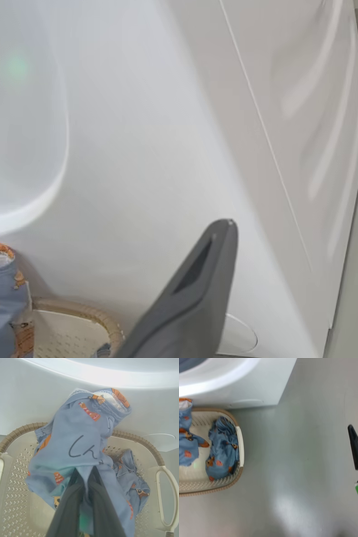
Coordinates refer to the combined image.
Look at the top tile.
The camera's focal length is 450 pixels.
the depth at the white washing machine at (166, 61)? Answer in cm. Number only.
24.2
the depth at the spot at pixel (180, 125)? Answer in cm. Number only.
26.9
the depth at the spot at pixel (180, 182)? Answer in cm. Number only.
30.5
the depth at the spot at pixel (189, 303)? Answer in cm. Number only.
8.6
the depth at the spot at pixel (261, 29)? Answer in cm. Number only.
30.2
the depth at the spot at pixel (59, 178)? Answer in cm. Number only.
35.8
